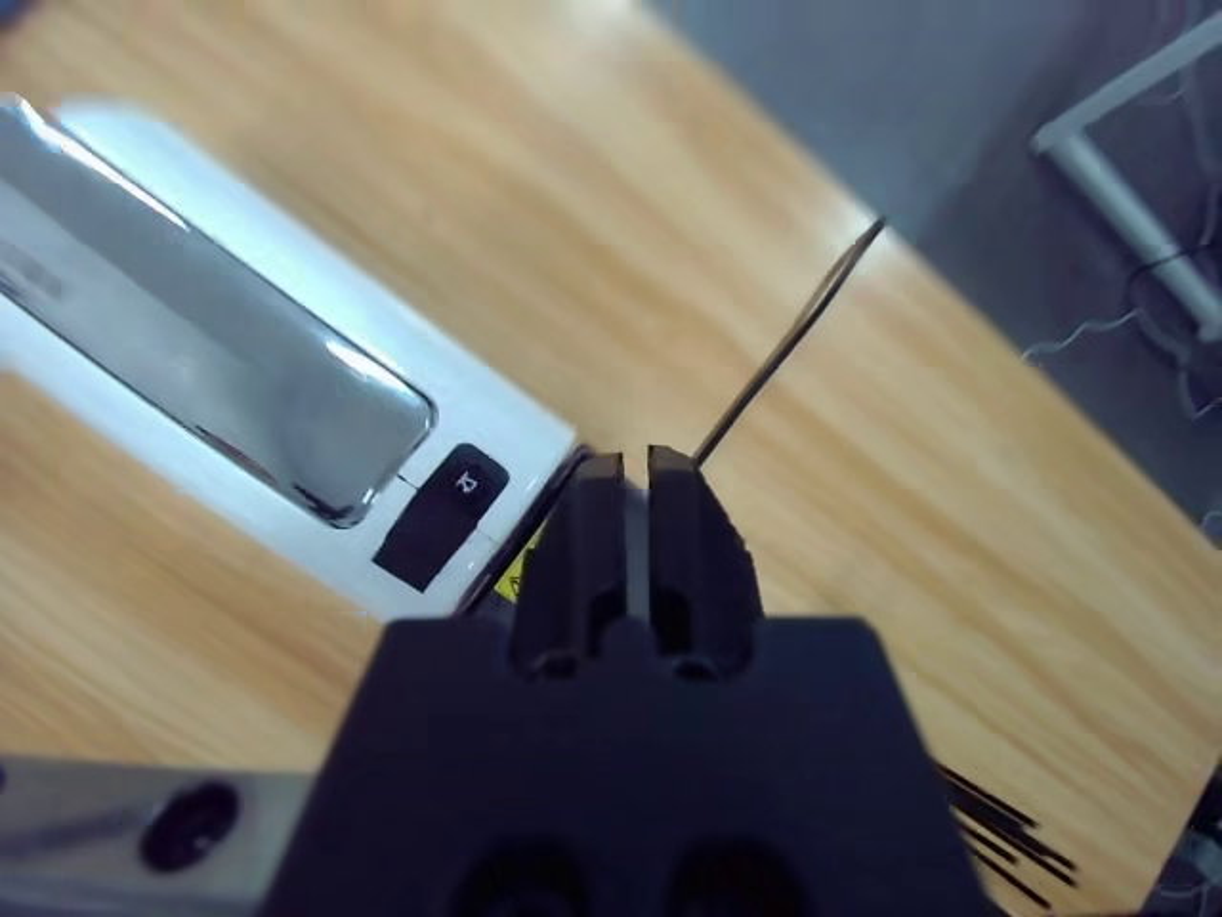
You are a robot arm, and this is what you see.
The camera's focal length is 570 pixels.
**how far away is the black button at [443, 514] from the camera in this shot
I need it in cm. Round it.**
18 cm

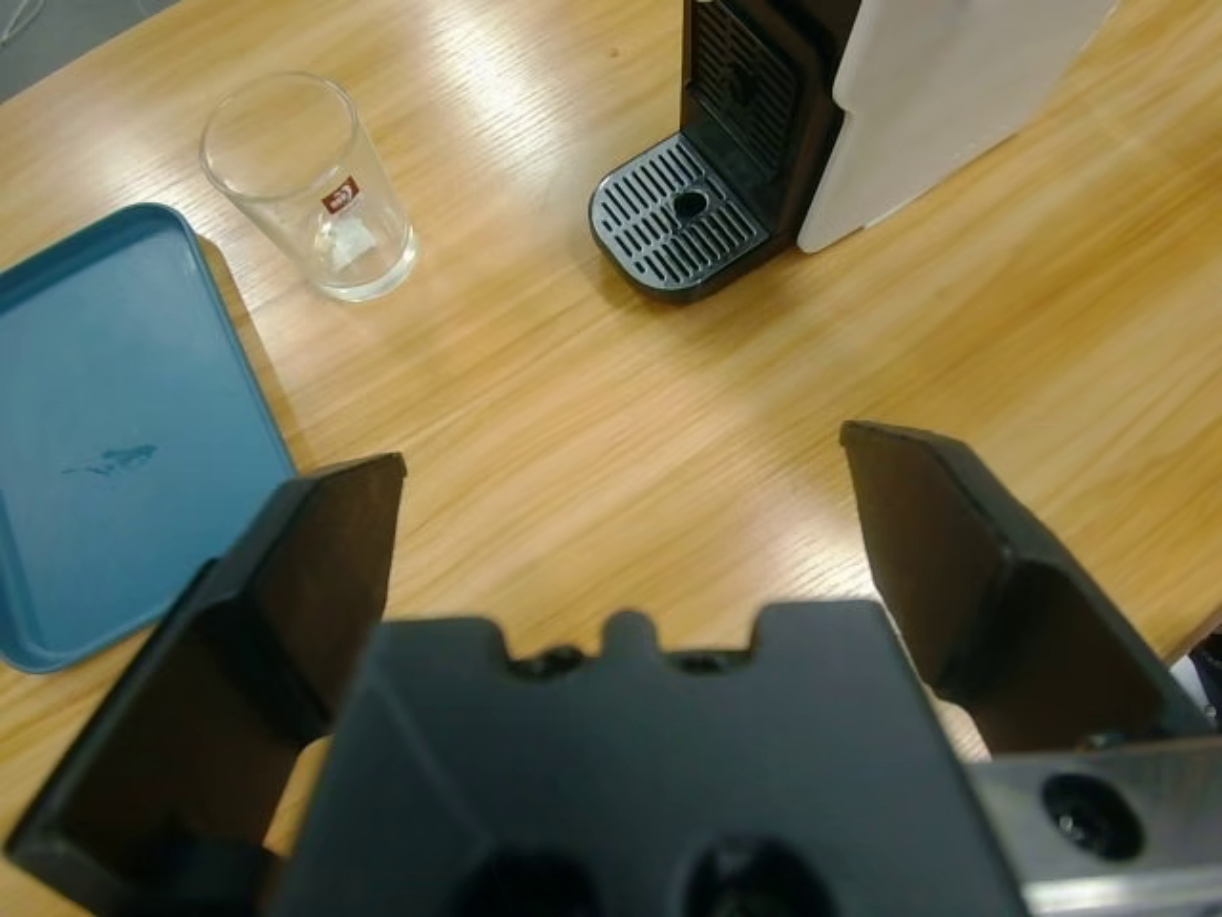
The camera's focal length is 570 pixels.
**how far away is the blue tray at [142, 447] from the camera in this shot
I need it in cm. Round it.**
31 cm

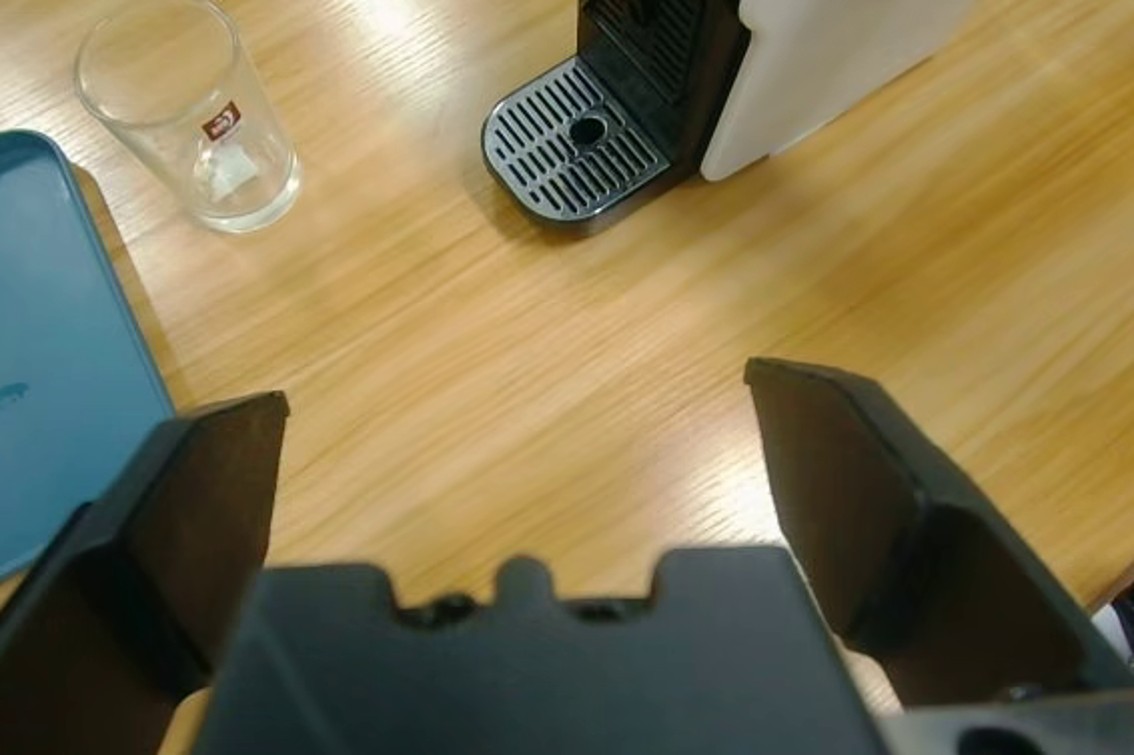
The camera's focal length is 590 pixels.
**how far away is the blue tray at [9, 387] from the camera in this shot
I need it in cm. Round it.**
31 cm

